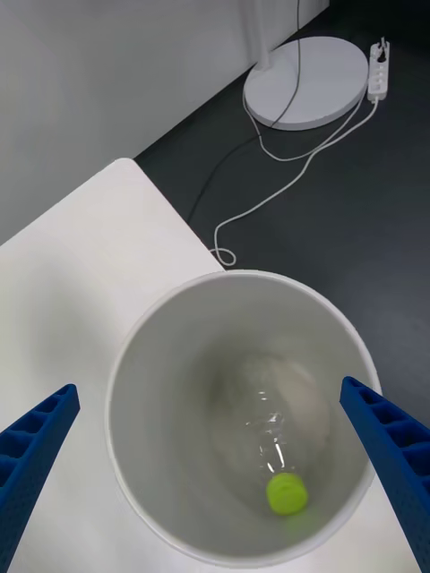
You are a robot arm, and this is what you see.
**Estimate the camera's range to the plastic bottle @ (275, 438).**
Its depth is about 44.3 cm.

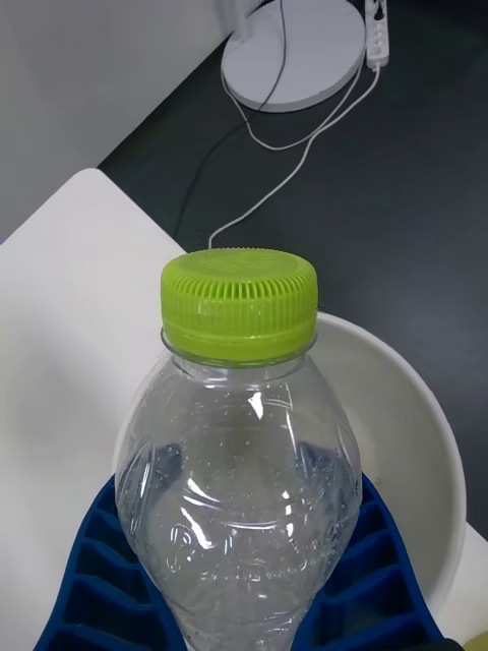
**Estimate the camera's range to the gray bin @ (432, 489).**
Its depth is about 23.4 cm.

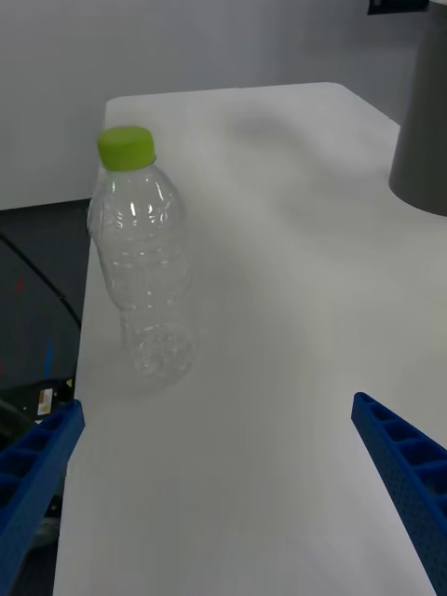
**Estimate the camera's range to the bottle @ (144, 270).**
Its depth is about 23.0 cm.

